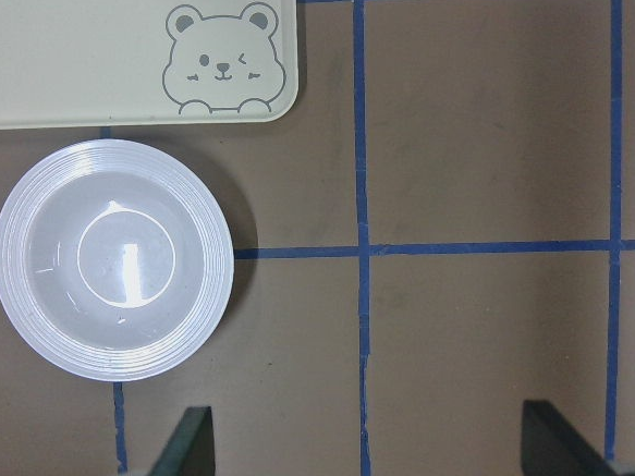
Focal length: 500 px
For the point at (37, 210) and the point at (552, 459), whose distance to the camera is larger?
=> The point at (37, 210).
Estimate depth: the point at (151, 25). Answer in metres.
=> Approx. 0.470 meters.
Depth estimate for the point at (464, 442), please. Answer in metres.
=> Approx. 0.495 meters.
